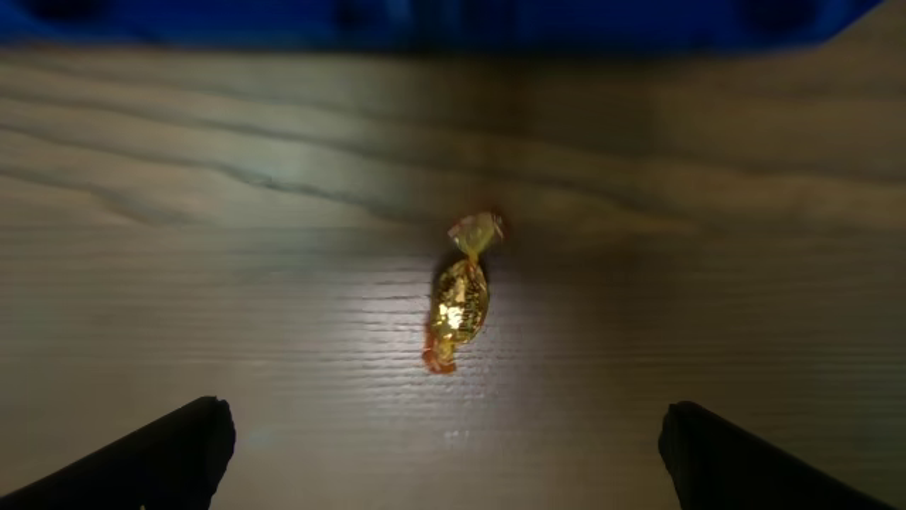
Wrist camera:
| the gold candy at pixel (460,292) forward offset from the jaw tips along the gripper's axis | 0.059 m. |
